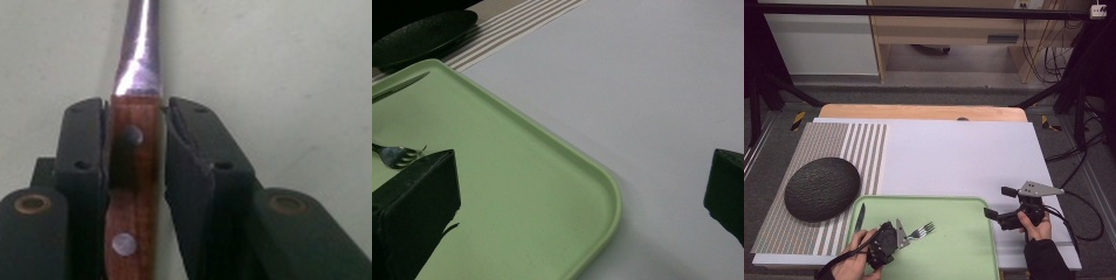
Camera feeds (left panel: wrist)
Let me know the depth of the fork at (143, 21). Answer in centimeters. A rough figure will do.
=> about 12cm
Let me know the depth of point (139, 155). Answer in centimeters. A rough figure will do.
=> about 10cm
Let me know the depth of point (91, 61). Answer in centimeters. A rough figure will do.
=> about 12cm
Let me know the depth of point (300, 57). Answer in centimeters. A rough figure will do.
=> about 12cm
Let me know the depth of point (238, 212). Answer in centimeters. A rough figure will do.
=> about 8cm
